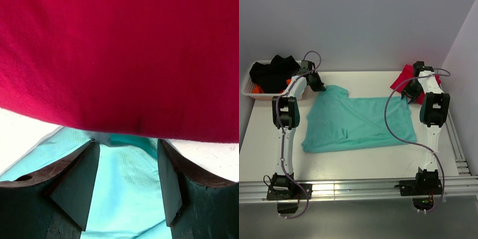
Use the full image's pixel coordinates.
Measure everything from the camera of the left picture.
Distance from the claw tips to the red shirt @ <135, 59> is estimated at 7.6 cm.
